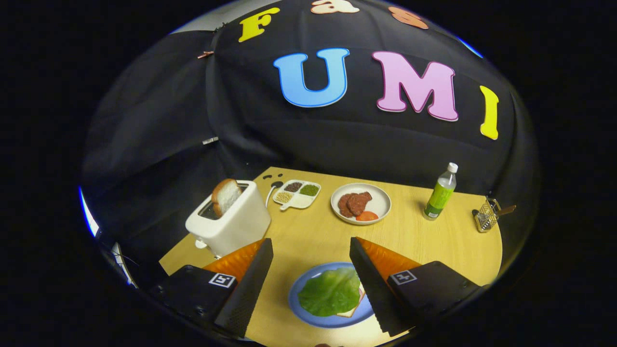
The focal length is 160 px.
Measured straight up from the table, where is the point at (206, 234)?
0.170 m
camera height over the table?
0.379 m
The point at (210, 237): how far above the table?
0.166 m
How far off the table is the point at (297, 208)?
0.000 m
